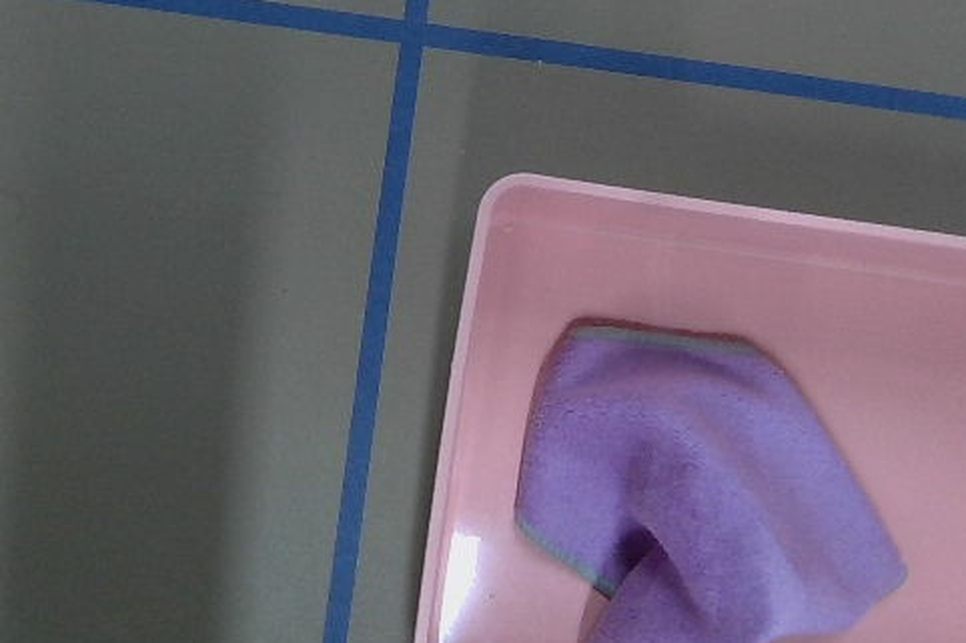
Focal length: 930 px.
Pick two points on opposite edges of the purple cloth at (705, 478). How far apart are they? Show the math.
True size ≈ 12.5 cm
Edges: (559, 557), (817, 419)
Apparent size = √((817 − 559)² + (557 − 419)²) = 293 px
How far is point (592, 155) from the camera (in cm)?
40.9
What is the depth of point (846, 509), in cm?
39.2
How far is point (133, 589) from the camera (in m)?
0.391
